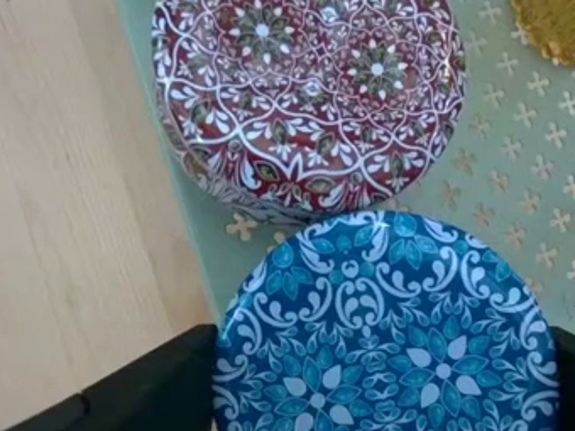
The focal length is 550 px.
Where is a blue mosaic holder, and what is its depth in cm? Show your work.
Position in the image: (384, 387)
Edge pixels: (213, 387), (558, 387)
Apparent size = 558 - 213 = 345 px
Physical size ≈ 5.9 cm
Distance from the camera = focal length × physical size / apparent size = 550 × 5.9 / 345 = 9.4 cm
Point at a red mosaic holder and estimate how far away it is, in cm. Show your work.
Position in the image: (308, 76)
Edge pixels: (154, 89), (462, 89)
Apparent size = 462 - 154 = 308 px
Physical size ≈ 5.6 cm
Distance from the camera = focal length × physical size / apparent size = 550 × 5.6 / 308 = 10.0 cm
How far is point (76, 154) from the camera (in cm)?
24.8
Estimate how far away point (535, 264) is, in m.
0.14
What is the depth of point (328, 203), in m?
0.10
